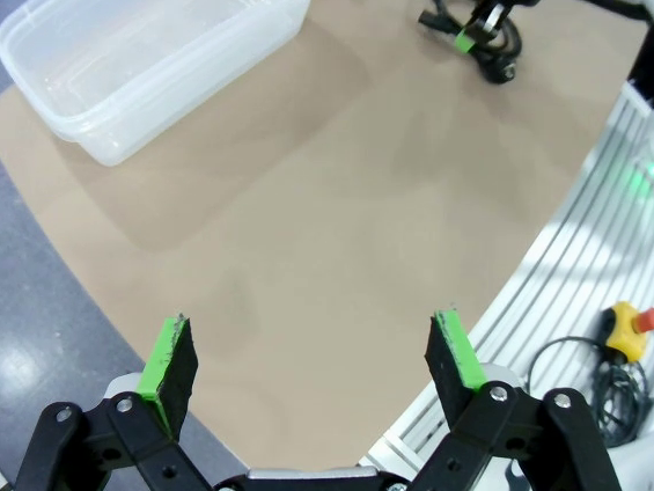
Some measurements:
Pixel (623, 380) vs pixel (267, 178): how much deeper into the scene is the first? Answer in a sentence.
Pixel (623, 380) sits deeper in the scene than pixel (267, 178), by 141mm.
Pixel (387, 35) vs pixel (27, 85): how much deeper into the scene is the first? Answer in a sentence.
Pixel (387, 35) sits deeper in the scene than pixel (27, 85), by 227mm.
Pixel (621, 389) vs pixel (277, 55): how much deeper into the scene is the first? Answer in a sentence.
Pixel (621, 389) sits deeper in the scene than pixel (277, 55), by 100mm.
What's the distance to pixel (181, 309) from the camera position? Answer in a sentence.
Pixel (181, 309) has a depth from the camera of 369mm.
Let me check the distance from pixel (27, 85) to pixel (621, 389). Answer in a sentence.
Measured point to point, pixel (27, 85) and pixel (621, 389) are 904mm apart.
Now find how far pixel (181, 309) is from pixel (267, 178). Answer in a sentence.
Taking depth into account, pixel (267, 178) and pixel (181, 309) are 156mm apart.
Kindly provide the distance between pixel (277, 55) and pixel (387, 35). Answer in a sentence.
Between pixel (277, 55) and pixel (387, 35), the distance is 154mm.
